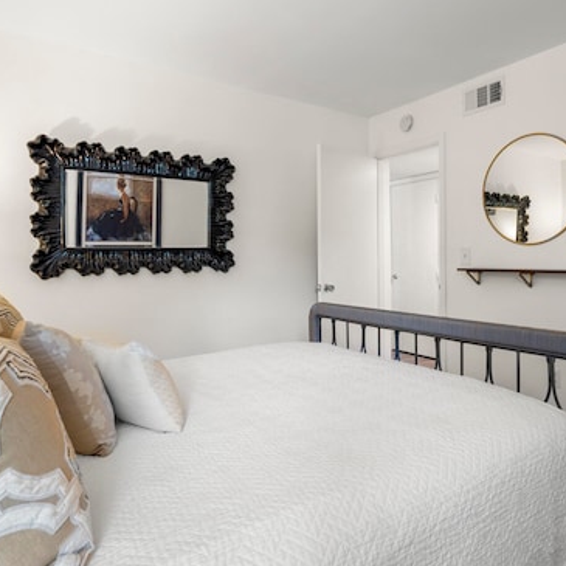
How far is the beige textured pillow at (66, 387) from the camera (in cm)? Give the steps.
Edges: (36, 323), (105, 456)
Actual size ≈ 35.7 cm
Apparent size = √((105 - 36)² + (456 - 323)²) = 150 px
Focal length ≈ 460 px
Depth = focal length · actual size / apparent size = 460 · 35.7 / 150 = 109.5 cm
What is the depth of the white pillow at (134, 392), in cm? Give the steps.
Edges: (82, 341), (182, 429)
Actual size ≈ 36.8 cm
Apparent size = √((182 - 82)² + (429 - 341)²) = 133 px
Depth = focal length · actual size / apparent size = 460 · 36.8 / 133 = 127.3 cm
